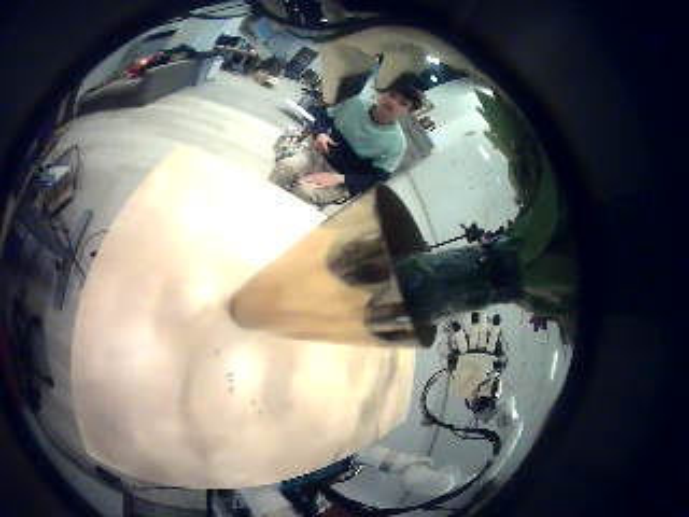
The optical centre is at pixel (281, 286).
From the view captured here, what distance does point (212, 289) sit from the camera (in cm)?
26.6

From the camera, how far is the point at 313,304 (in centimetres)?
9.5

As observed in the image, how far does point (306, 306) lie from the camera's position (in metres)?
0.100

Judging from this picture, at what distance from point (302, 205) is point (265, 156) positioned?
147.6 centimetres

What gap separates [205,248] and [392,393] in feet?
2.693

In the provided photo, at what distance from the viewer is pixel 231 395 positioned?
240 millimetres

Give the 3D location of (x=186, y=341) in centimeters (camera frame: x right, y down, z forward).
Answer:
(-15.6, 8.8, 22.6)

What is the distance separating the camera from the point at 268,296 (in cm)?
14.5

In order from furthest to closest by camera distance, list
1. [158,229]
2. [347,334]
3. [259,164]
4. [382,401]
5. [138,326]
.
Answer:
[259,164] → [382,401] → [158,229] → [138,326] → [347,334]

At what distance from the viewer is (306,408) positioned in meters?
0.307

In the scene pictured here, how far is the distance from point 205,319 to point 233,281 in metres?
0.086

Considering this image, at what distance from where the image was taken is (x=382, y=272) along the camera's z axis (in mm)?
51

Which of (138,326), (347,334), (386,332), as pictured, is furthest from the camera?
(138,326)

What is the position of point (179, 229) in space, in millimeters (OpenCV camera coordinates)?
(-190, -105, 252)

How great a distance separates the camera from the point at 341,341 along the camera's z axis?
98mm

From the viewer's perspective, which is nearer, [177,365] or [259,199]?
[177,365]

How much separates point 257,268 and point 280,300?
0.204 m

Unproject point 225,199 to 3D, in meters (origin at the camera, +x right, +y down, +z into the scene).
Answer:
(-0.127, -0.189, 0.310)

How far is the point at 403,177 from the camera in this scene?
1.448m

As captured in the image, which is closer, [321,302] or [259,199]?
[321,302]

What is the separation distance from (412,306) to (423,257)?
0.029 metres

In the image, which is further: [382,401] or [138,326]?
[382,401]

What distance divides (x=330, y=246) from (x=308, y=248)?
0.022m
